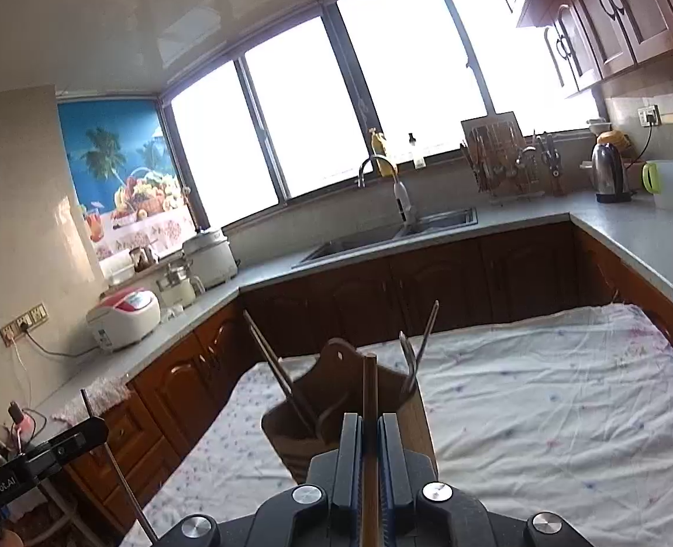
Question: Which one is more distant from the lens: the spot at 393,142 or the holder near 293,437? Answer in JSON.
Answer: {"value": "spot at 393,142"}

Question: Tell me which of the spot at 376,272 and the spot at 363,102 is more distant from the lens. Answer in JSON.
Answer: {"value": "spot at 363,102"}

Question: the spot at 152,169 further than 1 meter from cam
Answer in JSON.
Answer: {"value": true}

Question: what depth is the spot at 492,477 at
[metres] Answer in JSON.
Answer: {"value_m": 0.31}

Question: Out of the spot at 488,438 and the spot at 273,289, which one is the farther away? Answer in JSON.
Answer: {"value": "spot at 273,289"}

